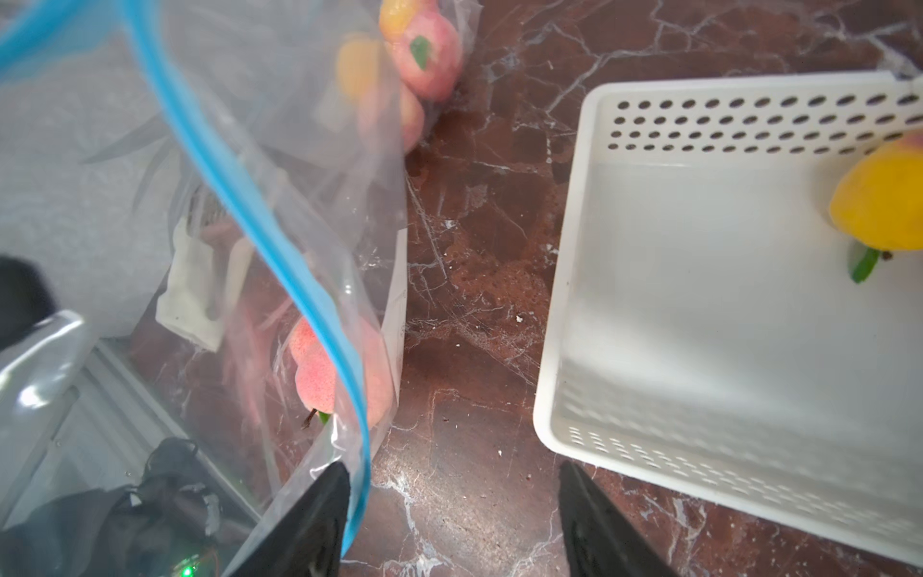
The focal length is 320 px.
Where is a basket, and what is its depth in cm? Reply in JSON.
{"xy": [732, 371], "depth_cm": 25.4}
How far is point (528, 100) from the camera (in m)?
0.362
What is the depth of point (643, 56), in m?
0.334
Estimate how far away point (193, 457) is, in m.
0.382
